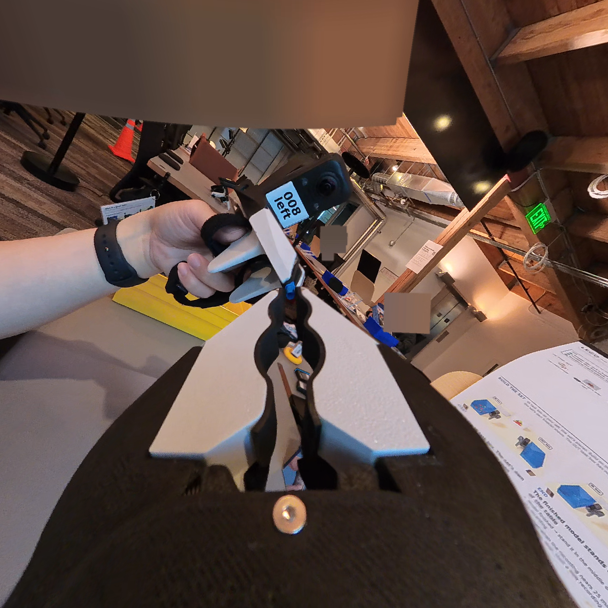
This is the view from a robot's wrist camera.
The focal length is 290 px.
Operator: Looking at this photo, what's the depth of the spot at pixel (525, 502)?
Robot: 14.2 inches
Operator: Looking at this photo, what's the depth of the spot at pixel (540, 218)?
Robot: 146.5 inches
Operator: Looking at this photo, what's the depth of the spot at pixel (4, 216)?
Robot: 62.4 inches
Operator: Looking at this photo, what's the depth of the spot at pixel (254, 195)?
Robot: 8.2 inches
